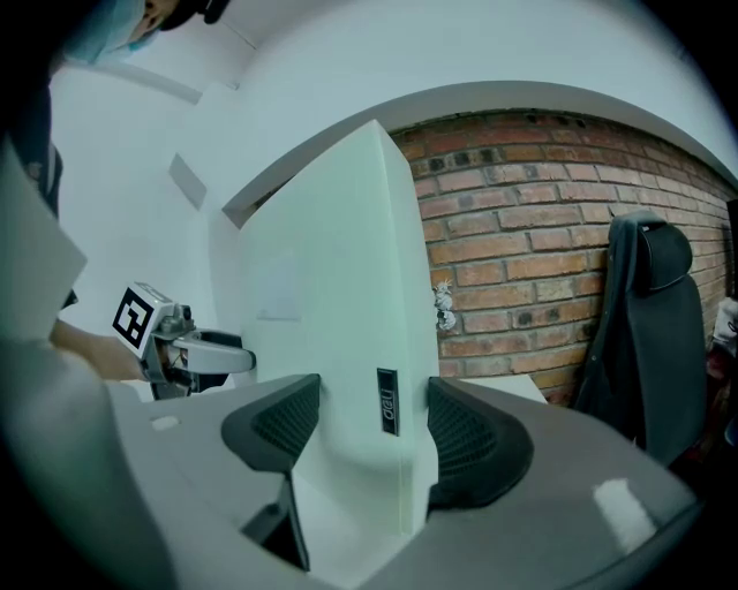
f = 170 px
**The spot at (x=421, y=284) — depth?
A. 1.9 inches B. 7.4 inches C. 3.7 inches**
C

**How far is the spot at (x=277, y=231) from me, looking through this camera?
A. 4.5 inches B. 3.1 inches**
A

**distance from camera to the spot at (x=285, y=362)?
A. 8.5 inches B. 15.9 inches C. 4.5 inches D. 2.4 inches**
C

